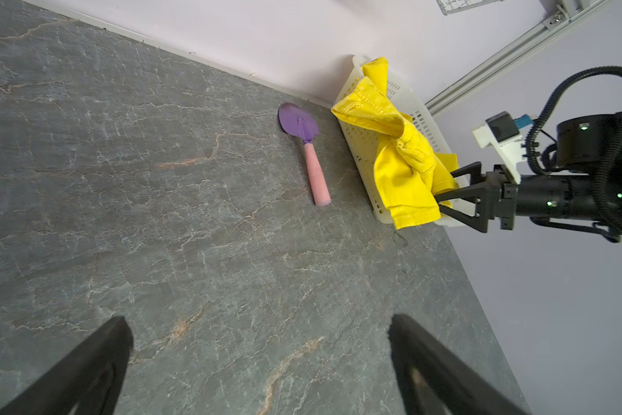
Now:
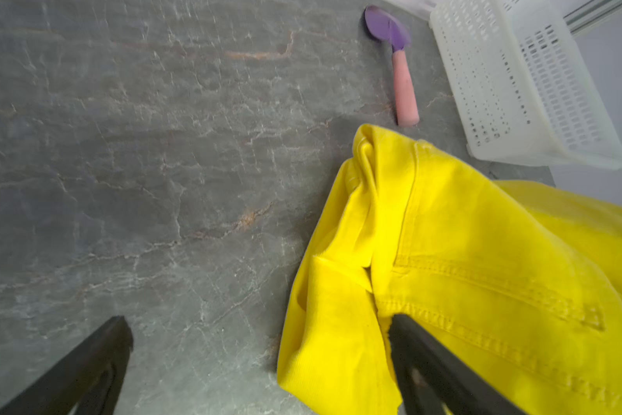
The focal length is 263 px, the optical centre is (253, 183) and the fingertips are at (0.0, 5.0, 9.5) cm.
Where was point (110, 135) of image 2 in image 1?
[32, 271]
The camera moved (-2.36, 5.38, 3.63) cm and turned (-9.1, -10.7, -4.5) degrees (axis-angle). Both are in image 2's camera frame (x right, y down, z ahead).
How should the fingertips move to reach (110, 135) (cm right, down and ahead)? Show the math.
Match in image 1: (32, 271)
Lens distortion: small, but non-square pixels can throw off triangulation
Estimated depth ≈ 21.3 cm
Right of the camera ≈ -11.6 cm
Down from the camera ≈ -3.6 cm
From the fingertips = (right, down, depth) - fingertips = (-11.6, -3.6, 21.3) - (0.0, 5.0, 9.5) = (-11.6, -8.6, 11.8) cm
Is that point where the fingertips would close? no
